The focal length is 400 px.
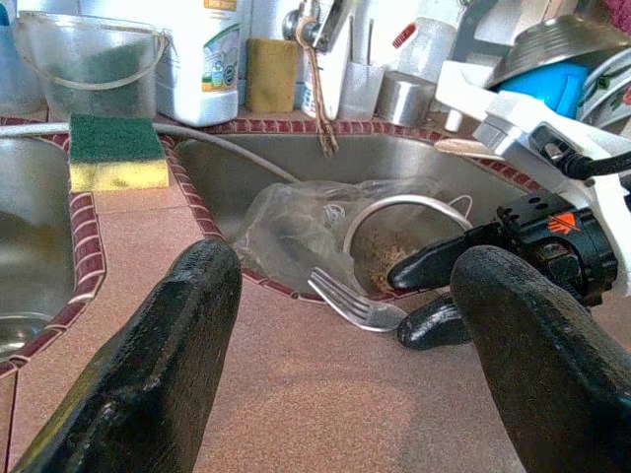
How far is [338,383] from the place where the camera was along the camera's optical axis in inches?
7.00

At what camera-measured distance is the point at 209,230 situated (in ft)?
0.884

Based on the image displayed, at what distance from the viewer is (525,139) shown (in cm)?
19.9

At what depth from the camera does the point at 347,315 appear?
0.696ft

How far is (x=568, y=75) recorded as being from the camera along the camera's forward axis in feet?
1.766

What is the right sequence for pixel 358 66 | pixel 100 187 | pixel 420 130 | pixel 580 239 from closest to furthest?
1. pixel 580 239
2. pixel 100 187
3. pixel 358 66
4. pixel 420 130

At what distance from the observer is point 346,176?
570 mm

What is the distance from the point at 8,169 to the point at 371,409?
392mm

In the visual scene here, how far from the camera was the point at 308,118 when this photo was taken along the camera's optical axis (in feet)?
1.752

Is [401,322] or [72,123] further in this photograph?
[72,123]

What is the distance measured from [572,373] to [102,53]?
0.406 metres

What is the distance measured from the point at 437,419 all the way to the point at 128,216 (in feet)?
0.727

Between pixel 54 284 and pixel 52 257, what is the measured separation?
0.101ft

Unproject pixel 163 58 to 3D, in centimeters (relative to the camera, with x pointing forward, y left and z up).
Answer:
(40.2, 16.1, 17.9)

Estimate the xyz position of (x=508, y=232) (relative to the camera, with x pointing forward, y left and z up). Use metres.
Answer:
(0.209, -0.099, 0.001)

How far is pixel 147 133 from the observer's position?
0.324 m

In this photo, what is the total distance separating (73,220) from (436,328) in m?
0.236

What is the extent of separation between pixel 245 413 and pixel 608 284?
0.567ft

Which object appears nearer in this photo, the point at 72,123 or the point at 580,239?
the point at 580,239

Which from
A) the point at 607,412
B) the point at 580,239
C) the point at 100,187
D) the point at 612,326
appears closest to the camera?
the point at 607,412

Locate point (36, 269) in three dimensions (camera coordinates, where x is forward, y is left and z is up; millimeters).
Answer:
(400, 288, -36)

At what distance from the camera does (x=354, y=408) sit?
0.553 feet

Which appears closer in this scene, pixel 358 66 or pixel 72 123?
pixel 72 123
